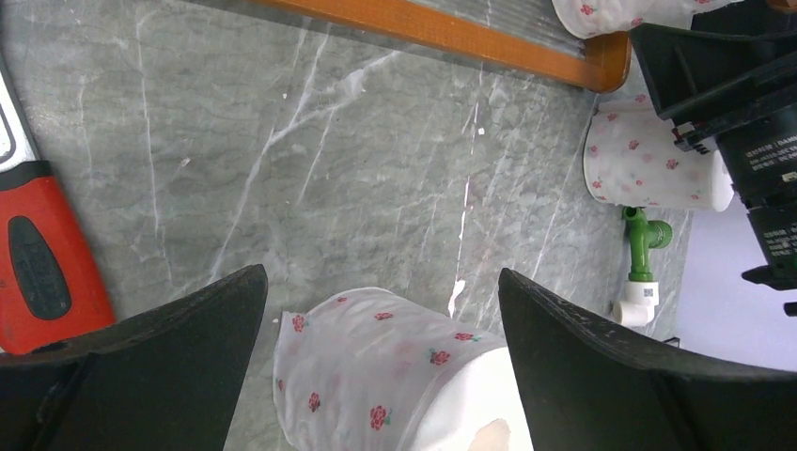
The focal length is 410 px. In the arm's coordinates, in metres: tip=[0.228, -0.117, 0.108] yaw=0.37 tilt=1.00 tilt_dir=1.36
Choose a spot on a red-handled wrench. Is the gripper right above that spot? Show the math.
Red-handled wrench: at (54, 296)
Spot straight below the gripper: (270, 243)
Gap right in the image ~ -0.093 m
Gap up in the image ~ -0.011 m
Image right, in the arm's axes = (cos(yaw), sin(yaw)) = (cos(0.37), sin(0.37)) = (0.932, 0.362)
Image up, in the arm's axes = (-sin(yaw), cos(yaw)) = (-0.362, 0.932)
Move = gap right * image right + gap up * image up = -0.093 * (0.932, 0.362) + (-0.011) * (-0.362, 0.932) = (-0.083, -0.044) m
New position = tip + move = (0.228, -0.117) + (-0.083, -0.044) = (0.145, -0.161) m
Distance to move = sqrt((-0.083)**2 + (-0.044)**2) = 0.094 m
Lined up (within 0.02 m)? 0.094 >= 0.02, so no
